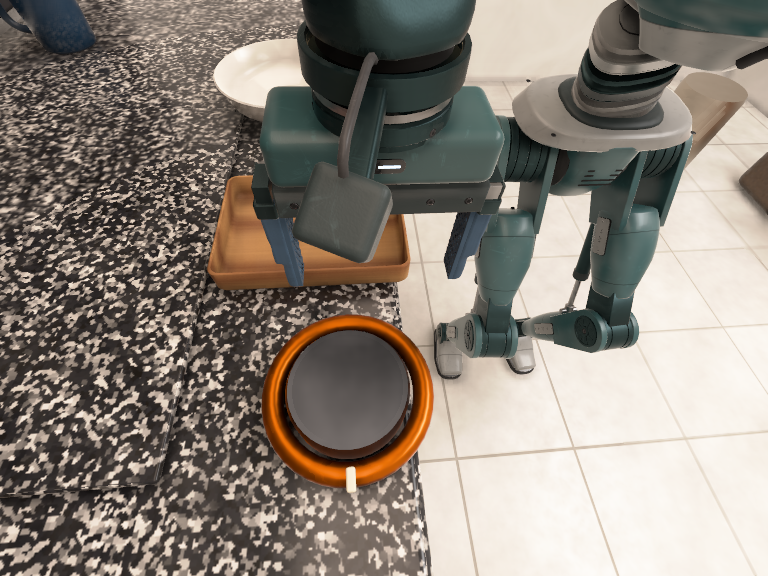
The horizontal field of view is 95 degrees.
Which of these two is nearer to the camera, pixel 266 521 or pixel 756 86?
pixel 266 521

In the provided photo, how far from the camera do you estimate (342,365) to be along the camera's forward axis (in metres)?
0.260

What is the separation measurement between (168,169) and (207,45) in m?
0.326

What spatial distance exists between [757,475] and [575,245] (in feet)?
3.160

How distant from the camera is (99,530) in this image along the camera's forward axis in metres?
0.227

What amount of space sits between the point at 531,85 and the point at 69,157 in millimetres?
682

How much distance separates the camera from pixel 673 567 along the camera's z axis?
963 mm

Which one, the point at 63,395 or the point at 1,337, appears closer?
the point at 63,395

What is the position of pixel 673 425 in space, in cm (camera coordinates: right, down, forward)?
(95.9, 45.5, 117.1)

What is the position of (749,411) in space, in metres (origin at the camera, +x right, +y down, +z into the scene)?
(1.247, 0.421, 1.206)

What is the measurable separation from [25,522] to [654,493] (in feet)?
4.630

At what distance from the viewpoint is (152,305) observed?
30.9cm

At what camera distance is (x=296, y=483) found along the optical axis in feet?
0.807

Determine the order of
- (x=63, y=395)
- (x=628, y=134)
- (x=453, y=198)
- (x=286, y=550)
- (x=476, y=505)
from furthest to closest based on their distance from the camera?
(x=476, y=505) > (x=628, y=134) > (x=63, y=395) > (x=286, y=550) > (x=453, y=198)

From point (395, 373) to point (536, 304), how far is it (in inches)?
51.09

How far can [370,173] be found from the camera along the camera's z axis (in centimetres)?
11.3

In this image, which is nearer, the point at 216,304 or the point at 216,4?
the point at 216,304

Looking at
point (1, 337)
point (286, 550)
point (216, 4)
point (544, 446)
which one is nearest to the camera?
point (286, 550)

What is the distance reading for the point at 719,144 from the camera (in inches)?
81.02

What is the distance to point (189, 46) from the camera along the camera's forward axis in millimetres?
583

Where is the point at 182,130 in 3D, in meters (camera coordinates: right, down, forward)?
(-0.254, -0.199, 0.446)

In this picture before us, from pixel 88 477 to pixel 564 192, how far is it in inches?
30.83

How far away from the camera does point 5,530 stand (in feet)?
0.740
